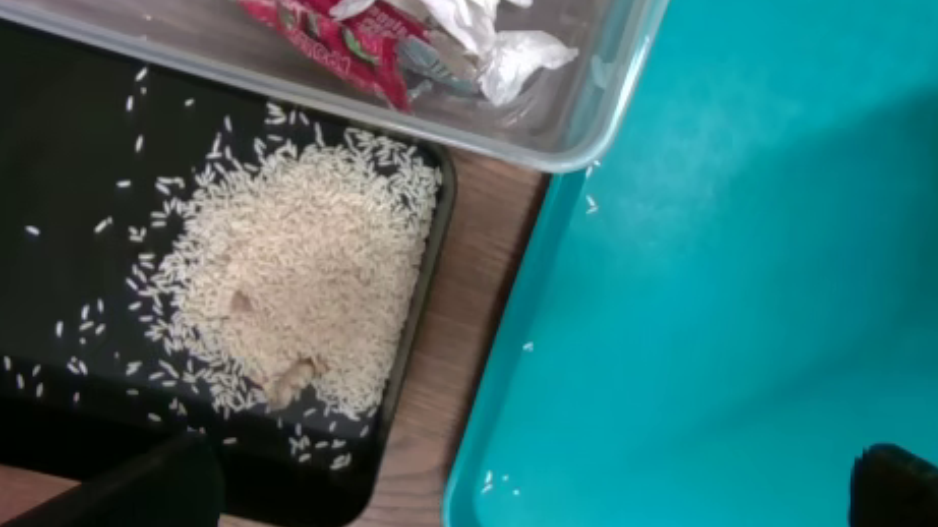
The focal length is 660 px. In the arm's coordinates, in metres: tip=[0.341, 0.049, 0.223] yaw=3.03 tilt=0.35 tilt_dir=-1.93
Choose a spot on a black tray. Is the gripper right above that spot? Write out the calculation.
Black tray: pixel (11, 94)
Going straight down, the gripper lands at: (499, 252)
Gap right in the picture ≈ -0.219 m
Gap up in the picture ≈ 0.073 m
Picture right, in the arm's axes = (cos(yaw), sin(yaw)) = (cos(3.03), sin(3.03)) = (-0.994, 0.111)
Picture up, in the arm's axes = (-sin(yaw), cos(yaw)) = (-0.111, -0.994)
Move = gap right · picture right + gap up · picture up = -0.219 · (-0.994, 0.111) + 0.073 · (-0.111, -0.994) = (0.210, -0.097) m
Goal = tip + move = (0.341, 0.049) + (0.210, -0.097) = (0.551, -0.048) m
Distance to move = √(0.210² + (-0.097)²) = 0.231 m
Lined up (within 0.02 m)? 0.231 ≥ 0.02, so no
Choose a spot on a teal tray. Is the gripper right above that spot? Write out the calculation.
Teal tray: pixel (743, 318)
Going straight down, the gripper lands at: (499, 252)
Gap right in the picture ≈ 0.124 m
Gap up in the picture ≈ -0.034 m
Picture right, in the arm's axes = (cos(yaw), sin(yaw)) = (cos(3.03), sin(3.03)) = (-0.994, 0.111)
Picture up, in the arm's axes = (-sin(yaw), cos(yaw)) = (-0.111, -0.994)
Move = gap right · picture right + gap up · picture up = 0.124 · (-0.994, 0.111) + (-0.034) · (-0.111, -0.994) = (-0.119, 0.048) m
Goal = tip + move = (0.341, 0.049) + (-0.119, 0.048) = (0.222, 0.097) m
Distance to move = √((-0.119)² + 0.048²) = 0.128 m
Lined up (within 0.02 m)? 0.128 ≥ 0.02, so no
